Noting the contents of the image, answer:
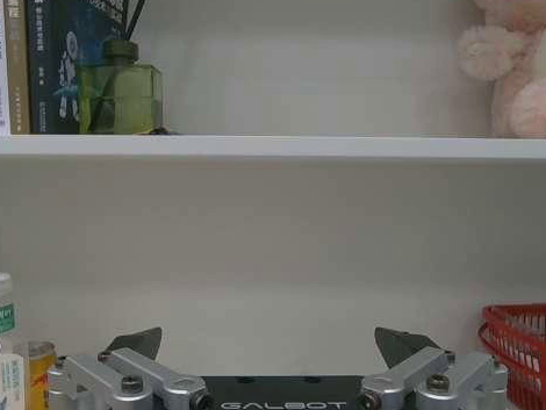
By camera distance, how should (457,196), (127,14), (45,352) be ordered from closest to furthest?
1. (45,352)
2. (127,14)
3. (457,196)

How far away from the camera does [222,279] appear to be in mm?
675

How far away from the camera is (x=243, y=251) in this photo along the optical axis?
675mm

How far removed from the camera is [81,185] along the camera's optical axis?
0.650 m

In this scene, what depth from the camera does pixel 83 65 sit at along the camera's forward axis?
0.522 metres

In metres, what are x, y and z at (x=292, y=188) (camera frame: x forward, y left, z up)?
(0.675, -0.027, 0.023)

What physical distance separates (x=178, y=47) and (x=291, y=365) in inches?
19.52

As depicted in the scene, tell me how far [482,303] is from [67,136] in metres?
0.626

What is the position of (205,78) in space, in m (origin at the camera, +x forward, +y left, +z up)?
(0.654, 0.097, 0.179)

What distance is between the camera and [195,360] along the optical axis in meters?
0.678

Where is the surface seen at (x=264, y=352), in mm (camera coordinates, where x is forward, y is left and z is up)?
(685, 14, -225)

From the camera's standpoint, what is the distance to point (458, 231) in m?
0.699

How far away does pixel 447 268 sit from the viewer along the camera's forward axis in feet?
2.301

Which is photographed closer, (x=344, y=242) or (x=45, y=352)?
(x=45, y=352)

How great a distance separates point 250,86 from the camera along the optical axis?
0.661 meters

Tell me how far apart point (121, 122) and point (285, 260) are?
1.000 ft

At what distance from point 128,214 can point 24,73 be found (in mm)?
253

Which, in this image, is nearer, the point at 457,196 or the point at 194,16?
the point at 194,16

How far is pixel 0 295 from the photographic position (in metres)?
0.443

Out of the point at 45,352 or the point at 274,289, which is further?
the point at 274,289

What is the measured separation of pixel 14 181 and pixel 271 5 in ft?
1.459

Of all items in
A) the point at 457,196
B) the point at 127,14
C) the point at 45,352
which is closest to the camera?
the point at 45,352

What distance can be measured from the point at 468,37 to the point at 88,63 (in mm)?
462
